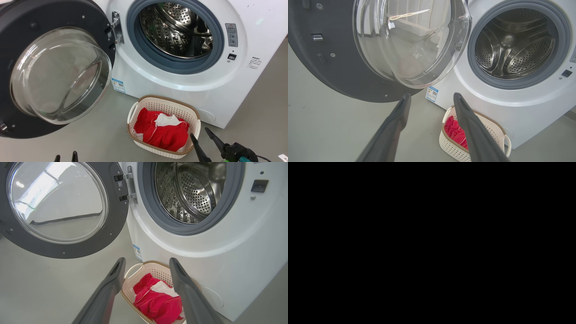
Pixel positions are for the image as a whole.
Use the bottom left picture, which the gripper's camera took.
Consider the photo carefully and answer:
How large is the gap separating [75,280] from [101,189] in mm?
606

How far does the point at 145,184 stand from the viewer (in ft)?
1.46

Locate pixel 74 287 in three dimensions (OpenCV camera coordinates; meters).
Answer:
(-0.416, 0.269, 0.652)

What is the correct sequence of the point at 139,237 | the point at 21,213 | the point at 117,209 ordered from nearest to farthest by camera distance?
1. the point at 21,213
2. the point at 117,209
3. the point at 139,237

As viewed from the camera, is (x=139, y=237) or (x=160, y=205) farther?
(x=139, y=237)

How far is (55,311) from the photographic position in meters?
0.54

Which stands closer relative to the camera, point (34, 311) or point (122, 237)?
point (34, 311)

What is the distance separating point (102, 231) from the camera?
493mm

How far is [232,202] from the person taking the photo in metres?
0.25

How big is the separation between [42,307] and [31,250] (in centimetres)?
39.1

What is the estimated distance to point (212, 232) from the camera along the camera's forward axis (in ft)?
1.05

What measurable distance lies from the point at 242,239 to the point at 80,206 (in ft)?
1.69

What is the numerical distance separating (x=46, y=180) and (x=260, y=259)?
0.62 metres

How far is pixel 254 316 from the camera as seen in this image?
41.0 cm

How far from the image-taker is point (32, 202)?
0.33m

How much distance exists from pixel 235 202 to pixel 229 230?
0.07 metres

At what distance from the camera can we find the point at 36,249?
15.59 inches

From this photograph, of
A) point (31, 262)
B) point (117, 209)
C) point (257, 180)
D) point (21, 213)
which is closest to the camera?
point (257, 180)

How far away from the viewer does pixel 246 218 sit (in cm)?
24.1

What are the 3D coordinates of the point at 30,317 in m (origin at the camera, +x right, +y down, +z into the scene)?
(-0.586, 0.380, 0.525)

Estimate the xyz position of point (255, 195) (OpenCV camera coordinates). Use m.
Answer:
(0.230, -0.098, 0.213)

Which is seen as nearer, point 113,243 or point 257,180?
point 257,180

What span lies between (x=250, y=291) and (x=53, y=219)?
0.66m
